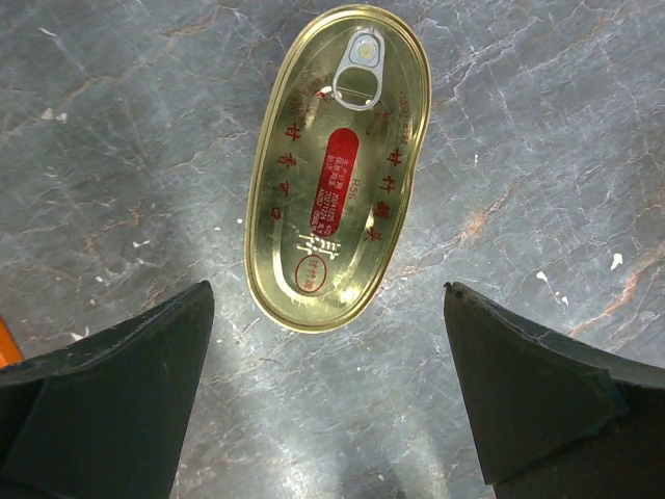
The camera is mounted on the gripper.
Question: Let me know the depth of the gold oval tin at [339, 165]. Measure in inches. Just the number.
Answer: 7.3

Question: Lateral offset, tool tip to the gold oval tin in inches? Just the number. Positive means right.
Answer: 0.2

